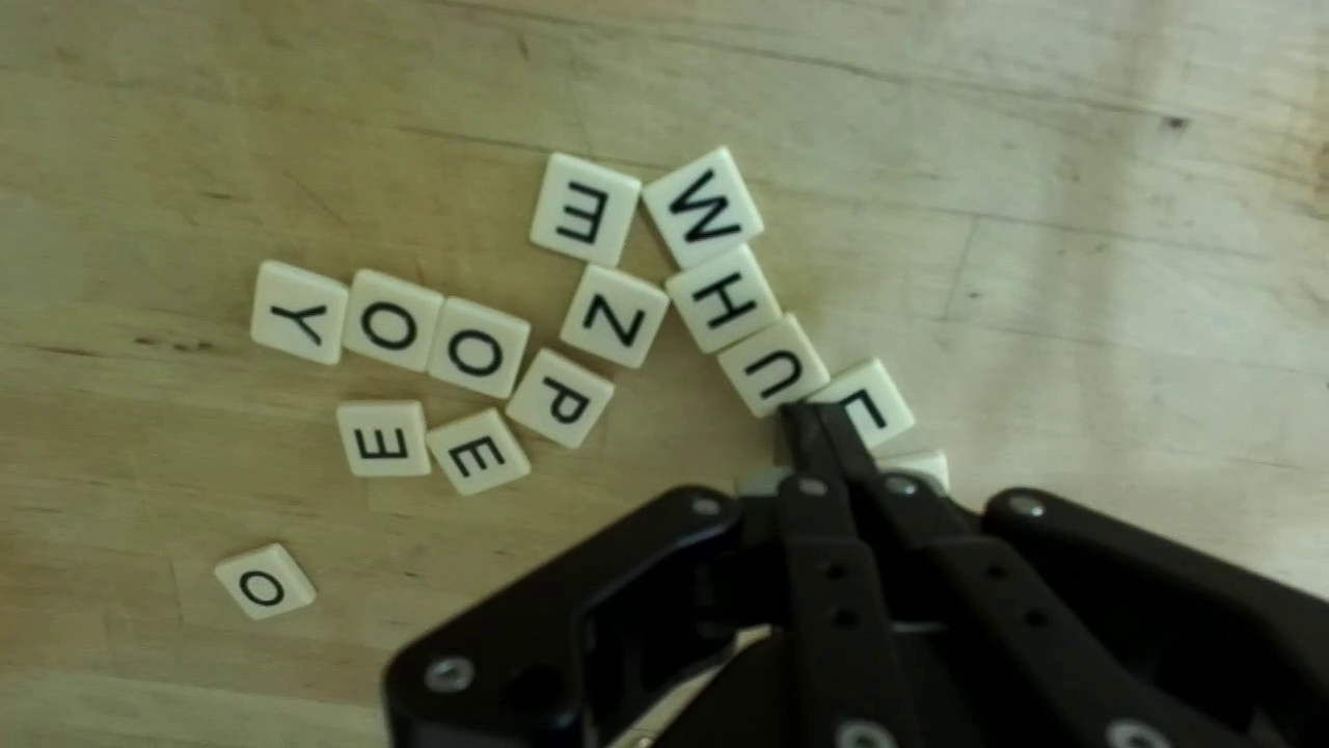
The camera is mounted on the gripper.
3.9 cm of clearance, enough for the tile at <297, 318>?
Yes.
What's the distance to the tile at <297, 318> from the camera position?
Looks like 16.2 cm.
